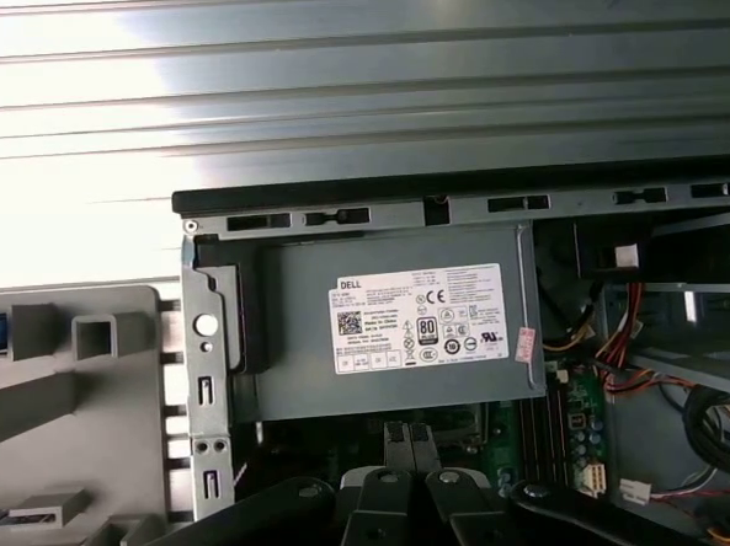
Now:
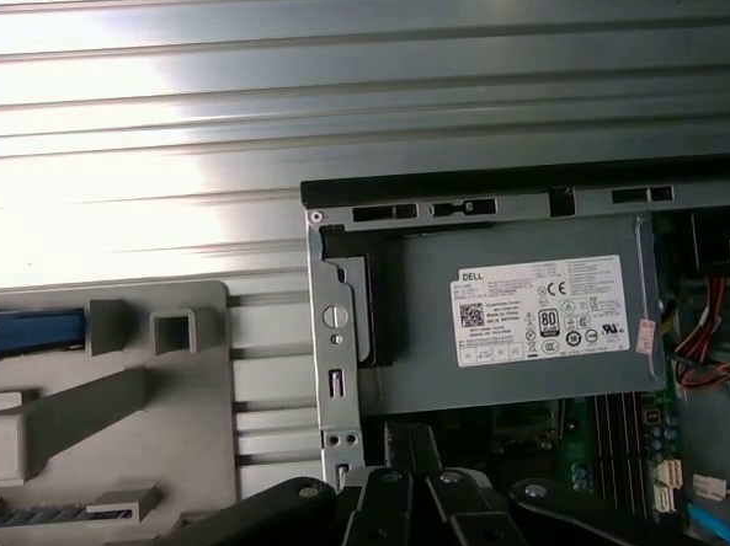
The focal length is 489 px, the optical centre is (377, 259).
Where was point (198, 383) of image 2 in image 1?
[128, 387]
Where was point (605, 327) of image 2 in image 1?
[484, 335]
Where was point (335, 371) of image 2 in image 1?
[204, 379]
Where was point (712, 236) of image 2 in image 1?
[595, 244]
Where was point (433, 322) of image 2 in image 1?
[311, 330]
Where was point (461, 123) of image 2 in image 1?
[392, 128]
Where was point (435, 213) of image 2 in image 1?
[307, 222]
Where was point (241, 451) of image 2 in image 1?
[170, 455]
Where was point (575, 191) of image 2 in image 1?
[450, 200]
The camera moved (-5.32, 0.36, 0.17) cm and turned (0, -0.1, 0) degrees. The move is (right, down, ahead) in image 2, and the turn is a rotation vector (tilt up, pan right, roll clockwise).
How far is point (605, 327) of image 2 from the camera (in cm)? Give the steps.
Match in image 1: (484, 335)
Lens distortion: small
Without the rotation = (484, 335) rotated by (0, 0.1, 0) degrees = (485, 335)
Shift in x = 485 - 605 = -120 px
Pixels from centre = 485 - 377 = 108 px
Depth = (focal length · move right - pixels from centre · move ahead) / shift = (489 · (-5.32) - 108 · 0.17) / (-120) = (-2601.48 - 18.36) / (-120) = -2619.84 / (-120) = 21.8 cm
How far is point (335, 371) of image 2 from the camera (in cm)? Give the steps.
Match in image 1: (204, 379)
Lens distortion: small
Without the rotation = (204, 379) rotated by (0, 0.1, 0) degrees = (205, 379)
Shift in x = 205 - 335 = -130 px
Pixels from centre = 205 - 377 = -172 px
Depth = (focal length · move right - pixels from centre · move ahead) / shift = (489 · (-5.32) - (-172) · 0.17) / (-130) = (-2601.48 - (-29.24)) / (-130) = -2572.24 / (-130) = 19.8 cm
